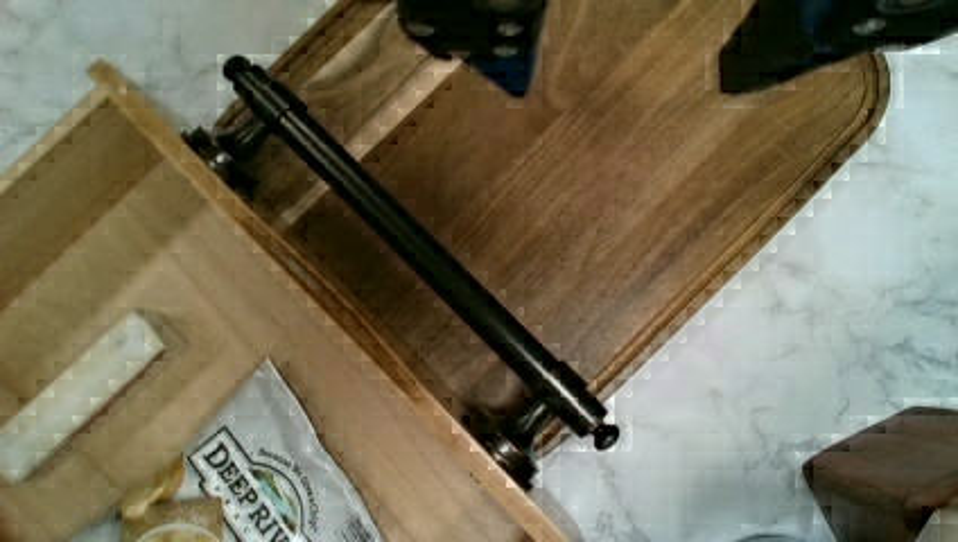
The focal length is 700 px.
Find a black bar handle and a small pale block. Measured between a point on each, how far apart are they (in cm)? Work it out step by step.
Black bar handle: pixel (419, 256), depth ~ 37.9 cm
Small pale block: pixel (77, 396), depth ~ 38.8 cm
Difference in the image plane ~ 20.5 cm
Depth difference = 38.8 - 37.9 = 0.9 cm
Distance = sqrt(difference in the image plane**2 + depth difference**2) = sqrt(20.5**2 + 0.9**2) = 20.5 cm
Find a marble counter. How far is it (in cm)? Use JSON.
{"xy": [814, 339], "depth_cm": 45.0}
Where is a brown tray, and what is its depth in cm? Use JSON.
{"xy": [631, 204], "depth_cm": 45.0}
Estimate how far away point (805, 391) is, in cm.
44.7
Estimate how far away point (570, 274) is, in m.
0.446
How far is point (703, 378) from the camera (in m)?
0.449
